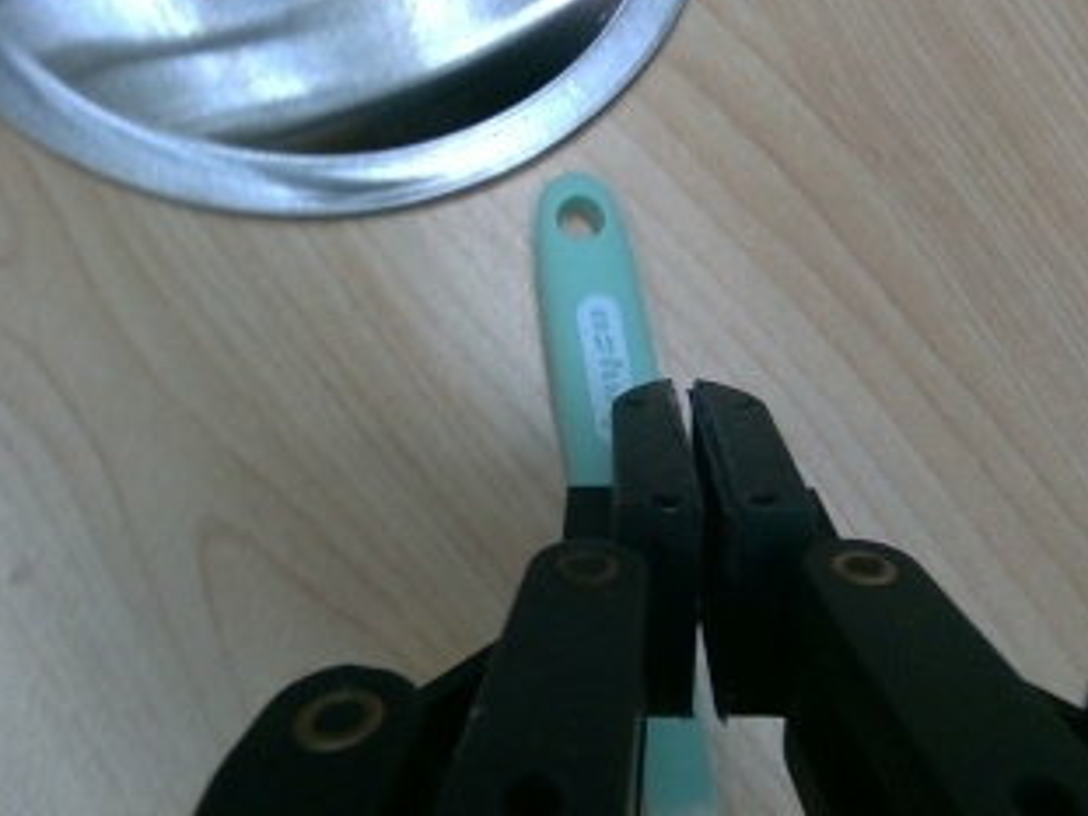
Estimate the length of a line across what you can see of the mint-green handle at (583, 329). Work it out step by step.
True size ≈ 1.7 cm
Endpoints: (548, 334), (645, 322)
Size in pixels = √((645 − 548)² + (334 − 322)²) = 98 px
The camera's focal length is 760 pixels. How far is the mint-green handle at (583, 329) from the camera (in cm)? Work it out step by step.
Distance = focal length × true size / size in pixels = 760 × 1.7 / 98 = 13.2 cm
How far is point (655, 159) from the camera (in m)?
0.14
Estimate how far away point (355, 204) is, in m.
0.13
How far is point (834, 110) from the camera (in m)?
0.14
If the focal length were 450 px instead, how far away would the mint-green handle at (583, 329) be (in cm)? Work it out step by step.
Distance = focal length × true size / size in pixels = 450 × 1.7 / 98 = 7.8 cm
